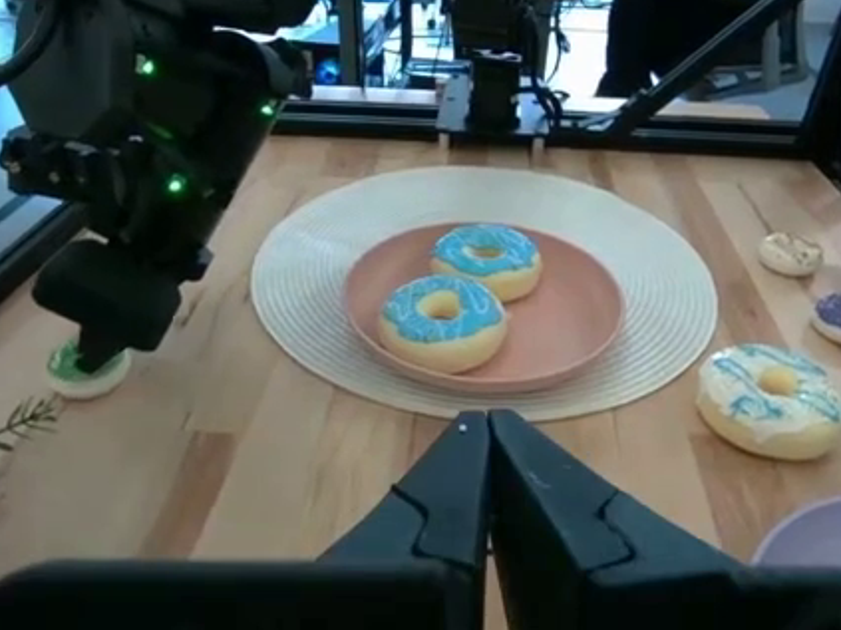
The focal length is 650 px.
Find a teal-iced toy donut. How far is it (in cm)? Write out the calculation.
Pixel: (488, 253)
Edge pixels: (443, 237), (538, 278)
Size in pixels = sqrt((538 - 443)^2 + (278 - 237)^2) = 103 px
Physical size: about 8.0 cm
Distance from the camera = focal length * physical size / size in pixels = 650 * 8.0 / 103 = 50.5 cm
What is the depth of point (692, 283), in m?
0.512
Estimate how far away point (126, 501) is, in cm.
33.9
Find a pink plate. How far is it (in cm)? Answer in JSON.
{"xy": [567, 320], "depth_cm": 45.5}
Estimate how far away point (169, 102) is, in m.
0.300
